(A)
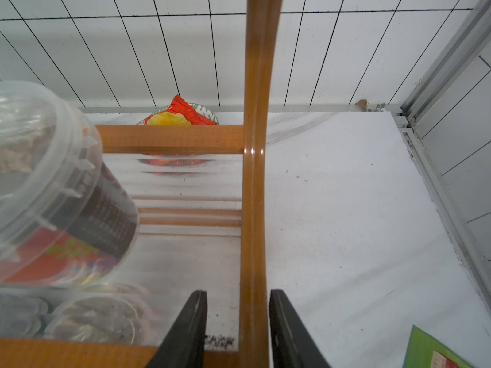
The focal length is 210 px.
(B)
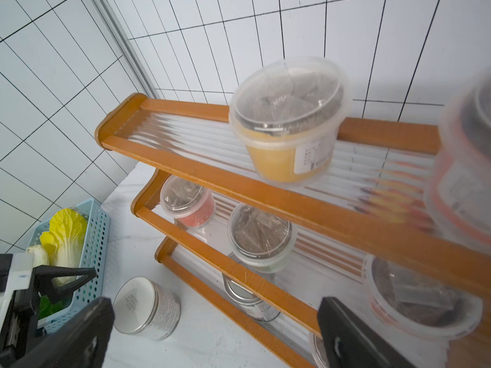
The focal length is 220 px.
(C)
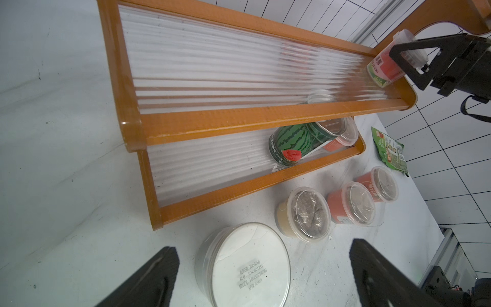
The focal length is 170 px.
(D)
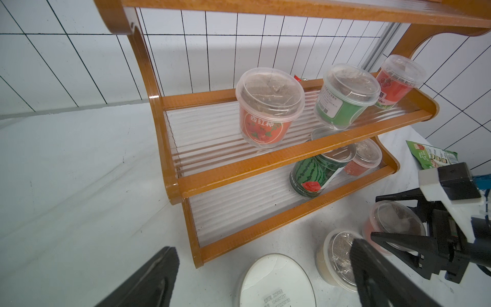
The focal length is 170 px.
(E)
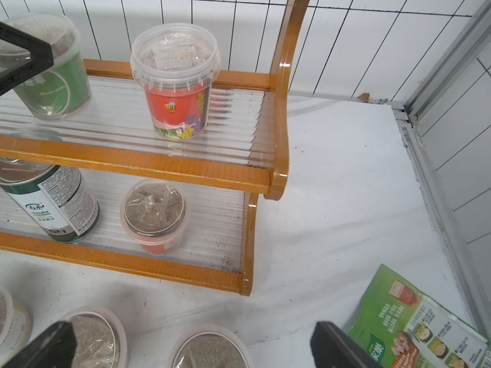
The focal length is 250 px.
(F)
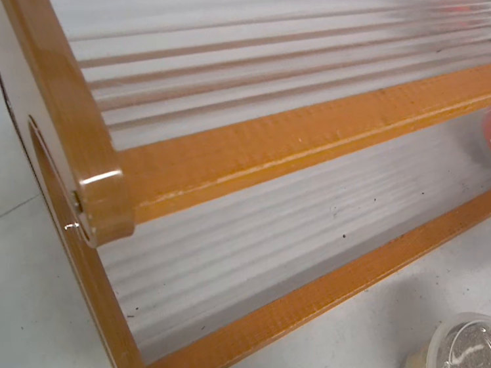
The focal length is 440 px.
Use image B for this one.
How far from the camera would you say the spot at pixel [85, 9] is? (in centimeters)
approx. 55.5 centimeters

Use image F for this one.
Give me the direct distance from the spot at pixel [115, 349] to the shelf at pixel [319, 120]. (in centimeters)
approx. 14.6 centimeters

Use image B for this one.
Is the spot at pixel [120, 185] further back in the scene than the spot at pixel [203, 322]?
yes

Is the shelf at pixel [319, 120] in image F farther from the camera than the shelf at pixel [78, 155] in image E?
no

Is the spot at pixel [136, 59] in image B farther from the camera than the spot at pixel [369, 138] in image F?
yes

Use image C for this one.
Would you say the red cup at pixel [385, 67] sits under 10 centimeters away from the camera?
no

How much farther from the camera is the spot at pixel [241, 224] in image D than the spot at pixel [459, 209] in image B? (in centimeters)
18.7 centimeters

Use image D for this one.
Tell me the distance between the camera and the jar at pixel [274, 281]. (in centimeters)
approx. 18.8 centimeters

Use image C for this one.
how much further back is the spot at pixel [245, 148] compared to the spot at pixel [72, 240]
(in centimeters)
approx. 13.6 centimeters

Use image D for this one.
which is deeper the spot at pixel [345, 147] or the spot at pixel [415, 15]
the spot at pixel [345, 147]

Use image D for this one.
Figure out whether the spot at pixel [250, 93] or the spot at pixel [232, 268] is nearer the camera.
the spot at pixel [250, 93]

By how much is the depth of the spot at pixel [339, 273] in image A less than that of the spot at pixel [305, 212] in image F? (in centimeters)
7.4 centimeters

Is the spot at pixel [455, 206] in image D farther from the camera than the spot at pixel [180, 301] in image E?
no

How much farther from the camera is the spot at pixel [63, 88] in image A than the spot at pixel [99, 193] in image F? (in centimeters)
27.3 centimeters

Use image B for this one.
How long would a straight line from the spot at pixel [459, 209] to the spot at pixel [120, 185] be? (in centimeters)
approx. 80.6 centimeters

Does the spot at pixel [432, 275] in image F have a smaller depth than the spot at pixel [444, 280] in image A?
no

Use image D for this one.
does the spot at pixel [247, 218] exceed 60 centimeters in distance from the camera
no

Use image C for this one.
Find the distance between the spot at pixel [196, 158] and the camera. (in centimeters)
approx. 27.6 centimeters

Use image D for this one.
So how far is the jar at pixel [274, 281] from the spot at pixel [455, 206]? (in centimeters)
approx. 21.3 centimeters

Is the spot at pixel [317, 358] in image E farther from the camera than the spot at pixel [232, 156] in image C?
no

